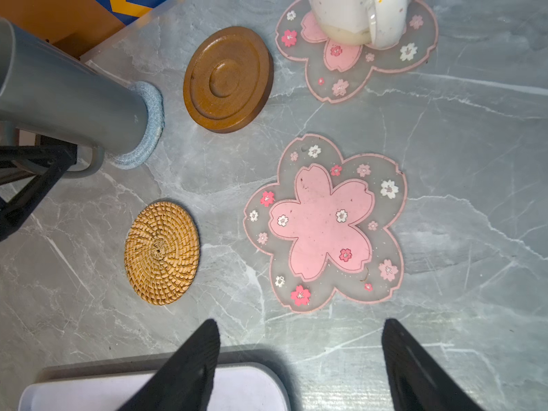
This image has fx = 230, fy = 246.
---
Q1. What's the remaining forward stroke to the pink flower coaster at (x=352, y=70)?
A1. roughly 7.2 in

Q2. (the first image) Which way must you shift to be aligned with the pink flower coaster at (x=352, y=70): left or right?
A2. right

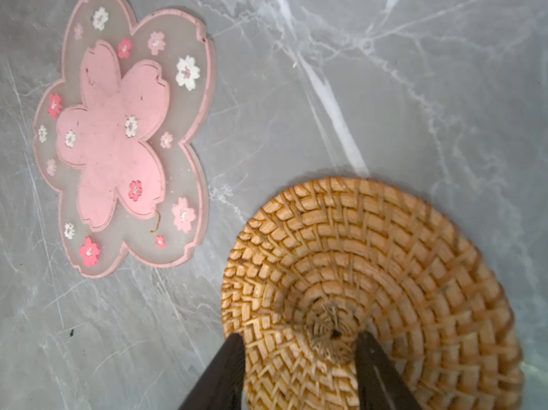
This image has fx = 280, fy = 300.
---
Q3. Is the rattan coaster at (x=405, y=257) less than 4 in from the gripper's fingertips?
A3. yes

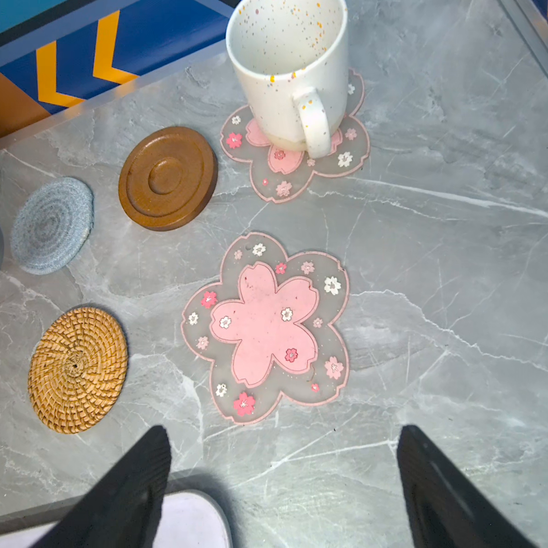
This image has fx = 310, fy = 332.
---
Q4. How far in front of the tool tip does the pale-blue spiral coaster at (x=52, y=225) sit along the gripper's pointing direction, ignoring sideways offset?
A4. roughly 10.2 in

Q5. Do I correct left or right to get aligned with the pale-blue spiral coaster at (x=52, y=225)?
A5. left

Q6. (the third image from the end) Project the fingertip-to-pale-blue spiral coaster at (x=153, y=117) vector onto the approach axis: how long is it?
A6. roughly 9.1 in

